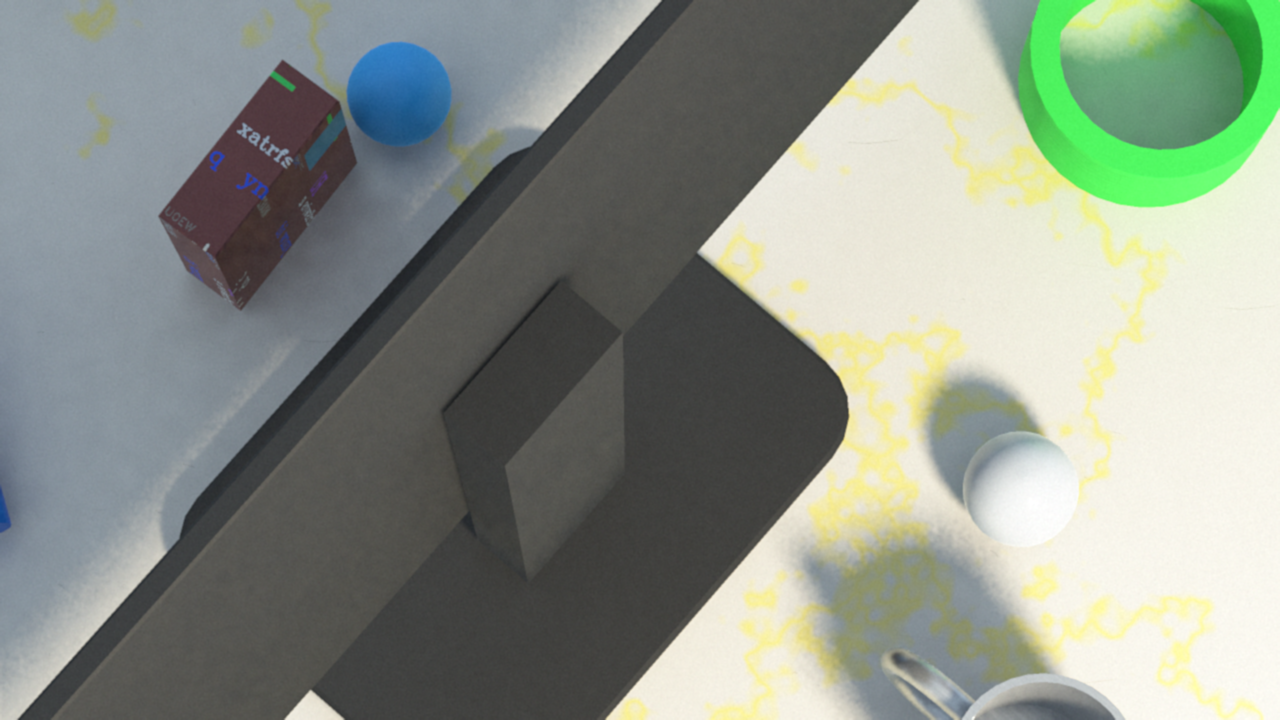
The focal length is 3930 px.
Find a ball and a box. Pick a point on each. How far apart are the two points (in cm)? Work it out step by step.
Ball: pixel (399, 94), depth ≈ 147.2 cm
Box: pixel (260, 185), depth ≈ 140.9 cm
Difference in the image plane ≈ 5.9 cm
Depth difference = 147.2 − 140.9 = 6.3 cm
Straight-line distance = √(difference in the image plane² + depth difference²) = √(5.9² + 6.3²) = 8.6 cm
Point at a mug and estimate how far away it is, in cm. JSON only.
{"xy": [998, 701], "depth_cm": 143.1}
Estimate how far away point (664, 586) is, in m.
1.47
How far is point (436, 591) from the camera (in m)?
1.47
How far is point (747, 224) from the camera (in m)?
1.50
